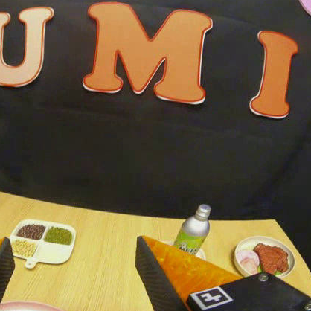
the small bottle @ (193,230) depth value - 47 cm
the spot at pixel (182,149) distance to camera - 75 cm
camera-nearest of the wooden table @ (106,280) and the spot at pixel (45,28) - the wooden table @ (106,280)
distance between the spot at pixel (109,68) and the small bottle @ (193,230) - 53 cm
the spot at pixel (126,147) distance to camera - 75 cm
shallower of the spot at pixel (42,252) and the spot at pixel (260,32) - the spot at pixel (42,252)
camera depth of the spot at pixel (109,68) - 65 cm
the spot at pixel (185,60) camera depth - 65 cm
